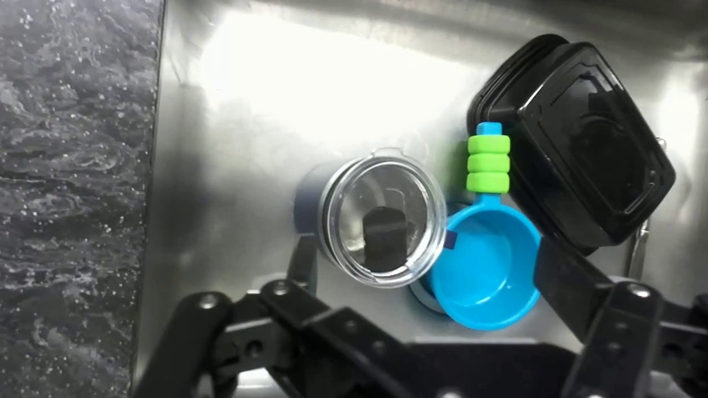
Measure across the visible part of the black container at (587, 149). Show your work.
Real size ≈ 20.8 cm
Edge pixels: (509, 57), (631, 232)
Size in pixels = √((631 − 509)² + (232 − 57)²) = 213 px
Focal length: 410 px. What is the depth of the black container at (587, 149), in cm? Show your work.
Distance = focal length × real size ÷ size in pixels = 410 × 20.8 ÷ 213 = 40.0 cm
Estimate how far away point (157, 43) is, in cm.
18.6
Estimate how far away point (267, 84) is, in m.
0.337
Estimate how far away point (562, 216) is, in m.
0.398
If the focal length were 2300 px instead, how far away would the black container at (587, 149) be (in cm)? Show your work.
Distance = focal length × real size ÷ size in pixels = 2300 × 20.8 ÷ 213 = 224.6 cm
